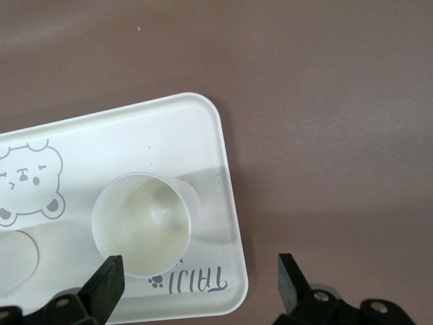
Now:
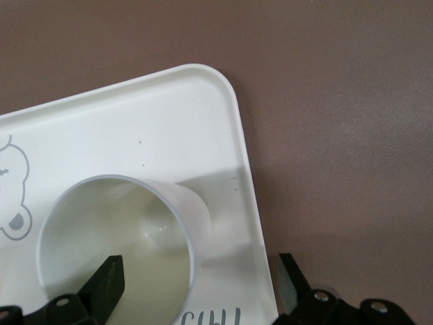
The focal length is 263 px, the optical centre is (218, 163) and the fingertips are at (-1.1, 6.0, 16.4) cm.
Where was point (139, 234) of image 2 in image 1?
[148, 214]
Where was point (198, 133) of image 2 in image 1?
[192, 141]
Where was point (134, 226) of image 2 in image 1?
[145, 208]
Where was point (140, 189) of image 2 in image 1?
[151, 182]
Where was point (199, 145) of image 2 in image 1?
[193, 150]
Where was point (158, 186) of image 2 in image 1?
[164, 180]
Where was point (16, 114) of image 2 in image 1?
[53, 124]
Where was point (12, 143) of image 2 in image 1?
[49, 145]
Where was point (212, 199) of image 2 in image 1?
[202, 189]
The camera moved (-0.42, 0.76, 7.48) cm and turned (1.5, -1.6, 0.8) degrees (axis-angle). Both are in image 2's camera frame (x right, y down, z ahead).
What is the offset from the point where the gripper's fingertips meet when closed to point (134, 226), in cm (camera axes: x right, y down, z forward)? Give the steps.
Match in image 1: (145, 208)
Lens distortion: small
Corrected for the turn = (145, 208) rotated by (-1.5, 1.6, -0.8) degrees = (153, 216)
Parallax in x = 153 - 134 = 19 px
Pixels from centre = 153 - 218 = -65 px
Depth = (focal length · move right - pixels from centre · move ahead) / parallax = (263 · (-0.42) - (-65) · 7.48) / 19 = (-110.46 - (-486.2)) / 19 = 375.74 / 19 = 19.8 cm
Right of the camera = (x - centre x) · depth / focal length = (134 - 218) · 19.8 / 263 = -6.3 cm
Down from the camera = (y - centre y) · depth / focal length = (226 - 163) · 19.8 / 263 = 4.7 cm
Offset = (right, down, depth) - fingertips = (-6.3, 4.7, 19.8) - (-1.1, 6.0, 16.4) = (-5.2, -1.3, 3.4) cm
Would the fingertips close on that exact spot? no
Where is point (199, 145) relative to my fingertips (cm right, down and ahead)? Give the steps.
Match in image 1: (193, 150)
Lens distortion: small
Corrected for the turn = (193, 150) rotated by (-1.5, 1.6, -0.8) degrees = (200, 157)
Parallax in y = 157 - 145 = 12 px
Pixels from centre = 157 - 163 = -6 px
Depth = (focal length · move down - pixels from centre · move ahead) / parallax = (263 · 0.76 - (-6) · 7.48) / 12 = (199.88 - (-44.88)) / 12 = 244.76 / 12 = 20.4 cm
Right of the camera = (x - centre x) · depth / focal length = (199 - 218) · 20.4 / 263 = -1.5 cm
Down from the camera = (y - centre y) · depth / focal length = (145 - 163) · 20.4 / 263 = -1.4 cm
Offset = (right, down, depth) - fingertips = (-1.5, -1.4, 20.4) - (-1.1, 6.0, 16.4) = (-0.4, -7.4, 4.0) cm
Would the fingertips close on that exact spot? no
